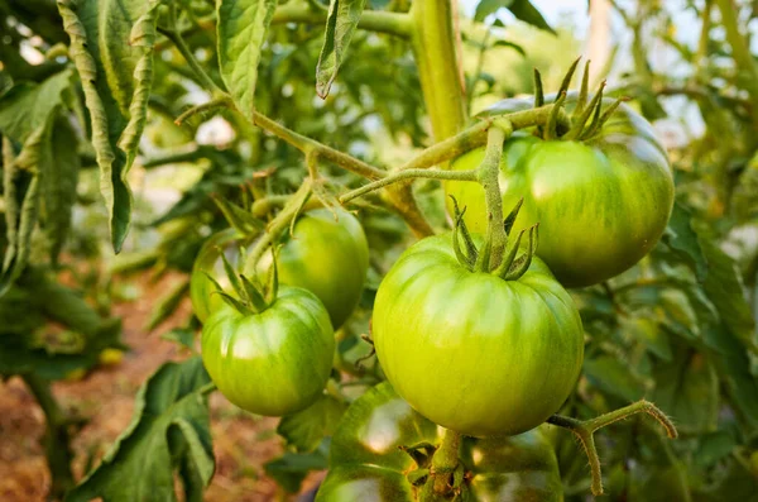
Q: Not the length, the width: how wide is the large green tomato at <580, 194>?
A: Approx. 8 cm
Q: Compute the real length of the tomato stem at <493, 199>.
A: Approx. 5 cm
